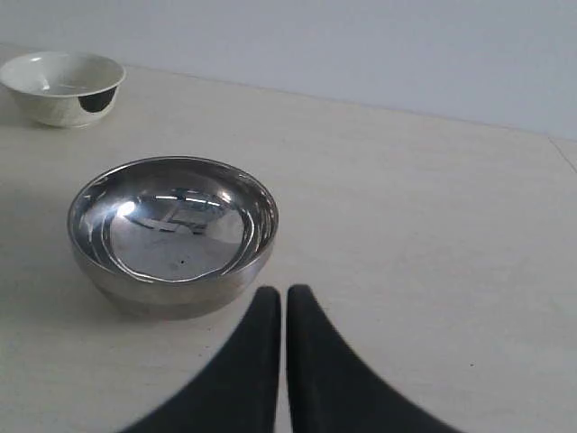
What's the approach distance from the fingertips to the white bowl at (50, 98) in cm? 35.4 cm
How far does the white bowl at (50, 98) sit to either side of the jaws in cm? left by 23.0 cm
Gripper frame: the white bowl at (50, 98)'s up/down offset from the tool axis in cm? up by 1.0 cm
